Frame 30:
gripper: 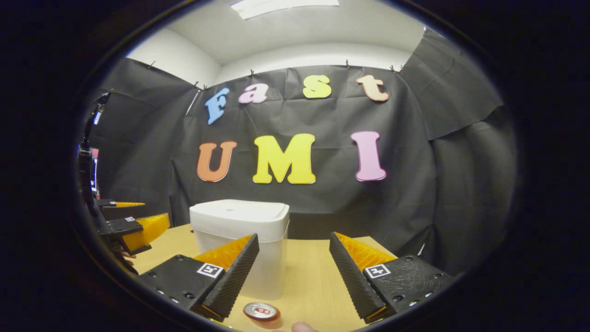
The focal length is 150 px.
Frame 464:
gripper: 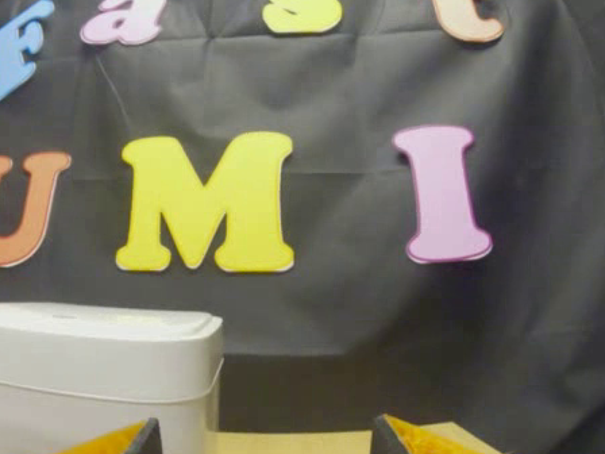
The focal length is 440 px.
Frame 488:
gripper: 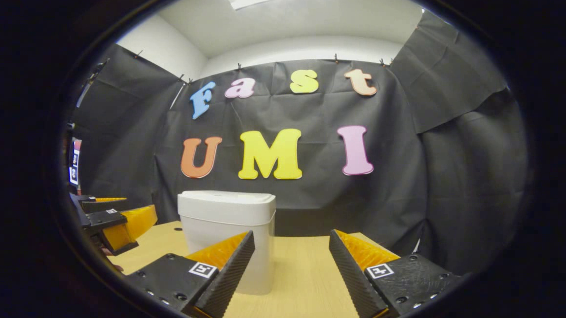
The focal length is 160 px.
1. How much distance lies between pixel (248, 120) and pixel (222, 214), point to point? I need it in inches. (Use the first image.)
32.0 inches
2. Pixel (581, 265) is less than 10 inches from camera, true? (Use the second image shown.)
No
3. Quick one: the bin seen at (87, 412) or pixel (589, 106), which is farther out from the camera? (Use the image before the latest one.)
Pixel (589, 106)
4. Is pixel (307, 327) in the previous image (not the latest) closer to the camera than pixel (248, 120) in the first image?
Yes
